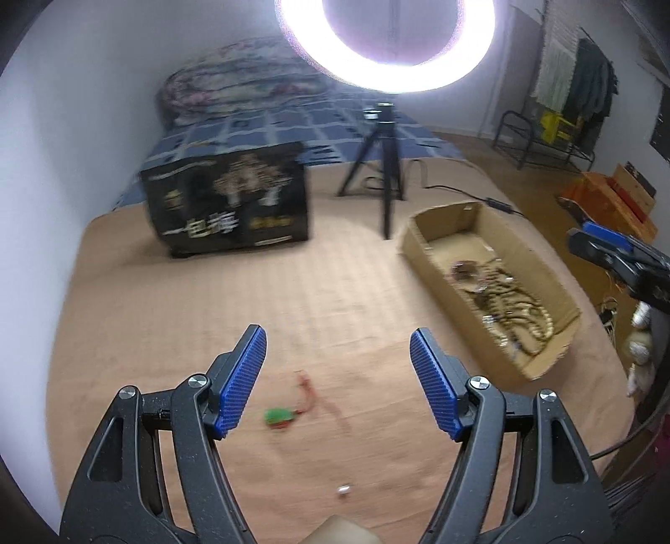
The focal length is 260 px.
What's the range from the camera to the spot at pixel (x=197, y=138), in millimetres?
699
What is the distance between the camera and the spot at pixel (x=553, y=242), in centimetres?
92.9
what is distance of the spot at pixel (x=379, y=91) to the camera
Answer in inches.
10.9
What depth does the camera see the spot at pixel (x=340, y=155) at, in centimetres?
59.8
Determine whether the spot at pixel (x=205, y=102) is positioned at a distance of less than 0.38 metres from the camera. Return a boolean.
false
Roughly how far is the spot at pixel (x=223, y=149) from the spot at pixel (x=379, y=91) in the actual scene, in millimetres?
511
